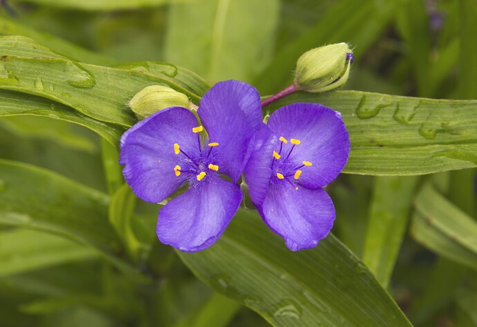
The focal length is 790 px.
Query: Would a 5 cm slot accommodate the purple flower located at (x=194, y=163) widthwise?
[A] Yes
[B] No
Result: [A] Yes
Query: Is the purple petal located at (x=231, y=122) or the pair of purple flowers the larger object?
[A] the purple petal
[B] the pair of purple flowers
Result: [B] the pair of purple flowers
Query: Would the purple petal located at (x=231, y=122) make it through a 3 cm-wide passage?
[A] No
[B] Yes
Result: [B] Yes
